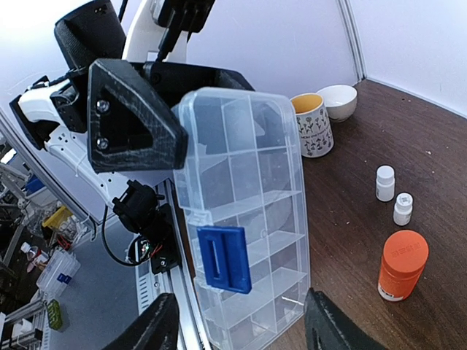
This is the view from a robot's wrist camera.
1. For lining up with the orange bottle @ column 406, row 249, which lateral direction is correct for the gripper?
right
2. left or right: which way should the patterned mug @ column 317, row 140 move to be centred horizontally in the shot?
left
3. Say right or left: where are the gripper jaws relative to the small white bottle @ column 384, row 173 in the photo?
left
4. quick depth q: does the blue latch @ column 222, row 244 need to go farther from the cam or closer to the cam to get to the small white bottle @ column 384, row 173?
farther
